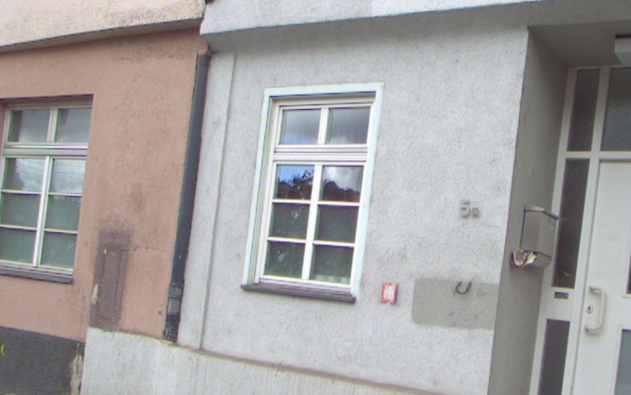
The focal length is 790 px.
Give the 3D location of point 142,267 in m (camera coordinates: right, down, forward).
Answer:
(-1.61, 0.64, 7.51)

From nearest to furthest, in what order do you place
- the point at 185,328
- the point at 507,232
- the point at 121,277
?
1. the point at 507,232
2. the point at 185,328
3. the point at 121,277

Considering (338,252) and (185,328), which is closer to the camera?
(338,252)

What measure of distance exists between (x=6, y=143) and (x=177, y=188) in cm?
287

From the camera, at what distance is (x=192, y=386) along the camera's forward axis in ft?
22.5

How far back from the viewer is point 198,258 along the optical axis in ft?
23.7

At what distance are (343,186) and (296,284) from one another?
91cm

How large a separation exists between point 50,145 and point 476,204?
502cm

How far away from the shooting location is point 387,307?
6.05 m

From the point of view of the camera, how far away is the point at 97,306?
25.5ft

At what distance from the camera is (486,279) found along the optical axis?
560cm

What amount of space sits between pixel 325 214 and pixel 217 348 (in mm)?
1506

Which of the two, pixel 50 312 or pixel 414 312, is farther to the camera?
pixel 50 312

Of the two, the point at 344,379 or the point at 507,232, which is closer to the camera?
the point at 507,232

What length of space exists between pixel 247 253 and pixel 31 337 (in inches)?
110

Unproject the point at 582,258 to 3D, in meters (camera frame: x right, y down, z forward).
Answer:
(2.11, 0.45, 6.12)

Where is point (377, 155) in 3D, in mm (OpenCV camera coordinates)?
(495, -313, 6312)

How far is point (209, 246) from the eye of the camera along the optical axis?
717 cm

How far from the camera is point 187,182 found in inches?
286

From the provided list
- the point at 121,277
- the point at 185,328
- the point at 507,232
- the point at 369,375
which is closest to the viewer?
the point at 507,232

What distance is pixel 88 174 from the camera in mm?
8115

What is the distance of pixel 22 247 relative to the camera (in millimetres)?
8850

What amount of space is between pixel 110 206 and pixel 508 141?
13.2 ft
